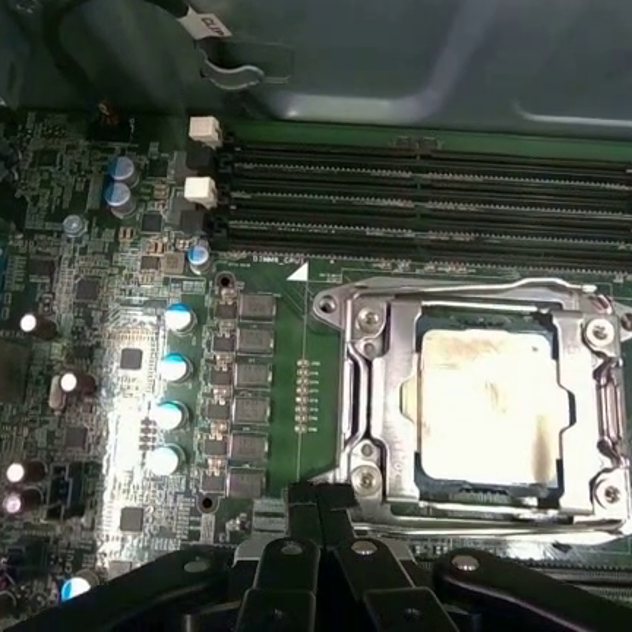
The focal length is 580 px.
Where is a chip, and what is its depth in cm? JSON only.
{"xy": [256, 306], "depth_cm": 17.5}
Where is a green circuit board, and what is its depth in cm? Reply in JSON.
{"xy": [106, 284], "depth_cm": 18.2}
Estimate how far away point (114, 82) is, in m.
0.180
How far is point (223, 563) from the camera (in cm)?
10.9
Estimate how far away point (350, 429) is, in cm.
16.9
